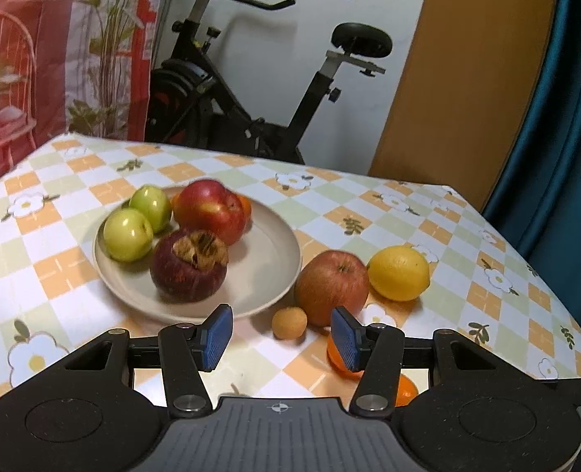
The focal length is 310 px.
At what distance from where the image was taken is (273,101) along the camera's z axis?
1283mm

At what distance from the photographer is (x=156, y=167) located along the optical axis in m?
0.421

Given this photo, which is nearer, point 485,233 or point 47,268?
point 47,268

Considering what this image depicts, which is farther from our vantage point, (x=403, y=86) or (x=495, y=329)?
(x=403, y=86)

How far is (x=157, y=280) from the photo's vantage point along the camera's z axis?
0.207 m

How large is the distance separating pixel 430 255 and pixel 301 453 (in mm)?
399

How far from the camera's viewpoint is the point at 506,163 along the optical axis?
1.954ft

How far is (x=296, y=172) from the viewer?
0.517 metres

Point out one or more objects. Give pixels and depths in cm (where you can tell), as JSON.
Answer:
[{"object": "lemon", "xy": [399, 273], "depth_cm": 27.4}, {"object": "exercise bike", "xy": [220, 92], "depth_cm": 105.4}, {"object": "dark mangosteen", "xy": [190, 267], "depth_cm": 20.4}, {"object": "beige plate", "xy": [270, 273], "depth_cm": 28.7}, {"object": "small orange", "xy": [245, 207]}, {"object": "printed backdrop", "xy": [39, 62]}]

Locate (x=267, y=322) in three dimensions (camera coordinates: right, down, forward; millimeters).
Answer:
(-19, 71, 246)

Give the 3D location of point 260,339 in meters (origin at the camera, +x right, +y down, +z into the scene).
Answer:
(-0.023, 0.080, 0.231)

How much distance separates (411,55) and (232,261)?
1.955 ft

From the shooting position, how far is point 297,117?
3.360 ft

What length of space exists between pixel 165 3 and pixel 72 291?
156.7 cm

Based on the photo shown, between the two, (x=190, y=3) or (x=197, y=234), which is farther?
(x=190, y=3)

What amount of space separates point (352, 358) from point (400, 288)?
19.0 cm

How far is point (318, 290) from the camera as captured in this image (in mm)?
233

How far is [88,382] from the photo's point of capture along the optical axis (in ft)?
0.192
